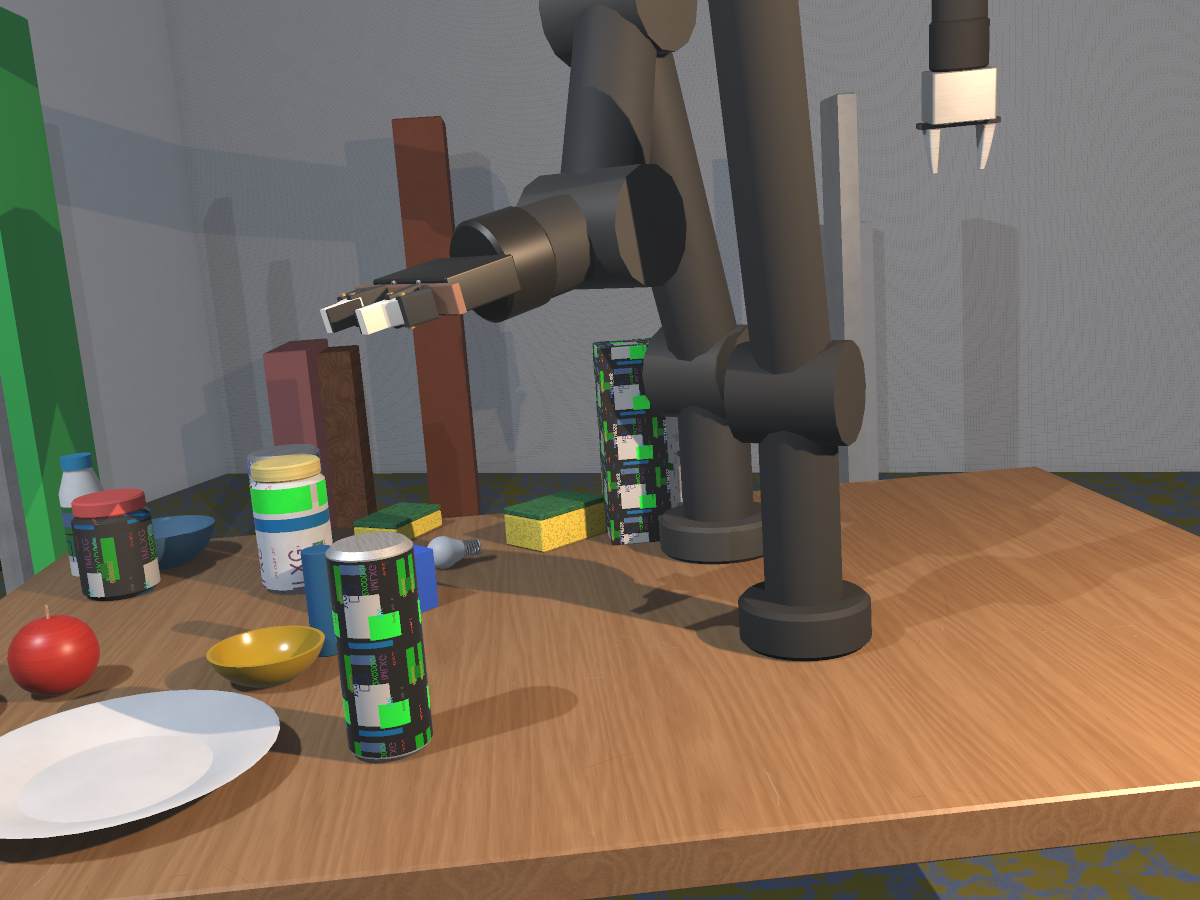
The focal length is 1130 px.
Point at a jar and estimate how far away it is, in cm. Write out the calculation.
Location: (288, 517)
Edges: (283, 455), (301, 592)
Size in pixels = sqrt((301 - 283)^2 + (592 - 455)^2) = 138 px
True size: about 12.8 cm
Depth = focal length * true size / size in pixels = 1130 * 12.8 / 138 = 104.8 cm
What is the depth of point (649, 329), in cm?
438.3
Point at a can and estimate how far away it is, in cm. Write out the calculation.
Location: (380, 645)
Edges: (367, 533), (392, 760)
Size in pixels = sqrt((392 - 367)^2 + (760 - 533)^2) = 228 px
True size: about 13.9 cm
Depth = focal length * true size / size in pixels = 1130 * 13.9 / 228 = 68.9 cm
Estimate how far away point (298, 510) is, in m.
1.04
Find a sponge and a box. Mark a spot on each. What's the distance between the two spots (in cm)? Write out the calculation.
Sponge: pixel (554, 520), depth: about 113.6 cm
Box: pixel (629, 444), depth: about 112.2 cm
Difference in the image plane: about 10.7 cm
Depth difference = 113.6 - 112.2 = 1.4 cm
Distance = sqrt(difference in the image plane^2 + depth difference^2) = sqrt(10.7^2 + 1.4^2) = 10.8 cm
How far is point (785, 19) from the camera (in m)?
0.71
